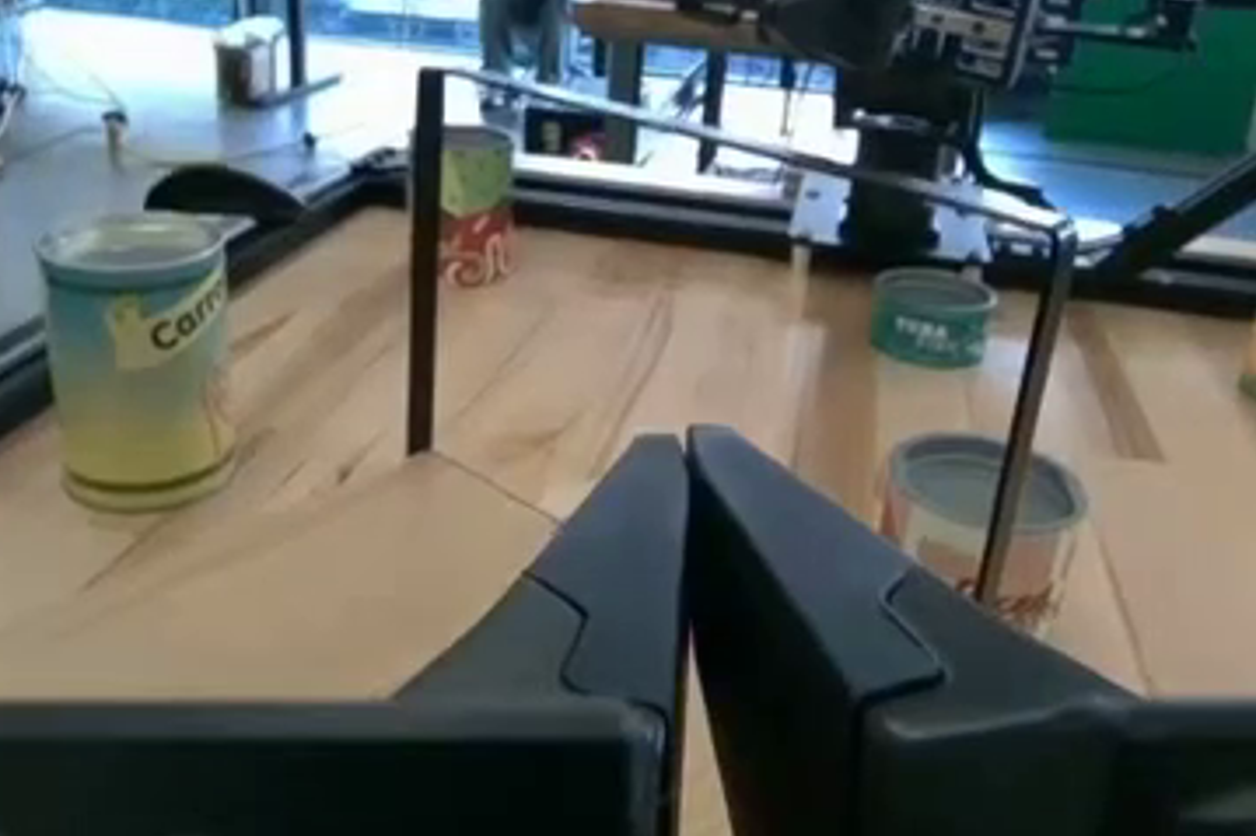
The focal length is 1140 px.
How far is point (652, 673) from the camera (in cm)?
6.2
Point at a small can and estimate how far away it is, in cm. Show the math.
Location: (474, 152)
Edge pixels: (477, 127), (477, 285)
Size in pixels = 285 - 127 = 158 px
Physical size ~ 9.6 cm
Distance from the camera = focal length * physical size / size in pixels = 1140 * 9.6 / 158 = 69.3 cm
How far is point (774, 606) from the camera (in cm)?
7.4
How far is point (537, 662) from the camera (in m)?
0.06
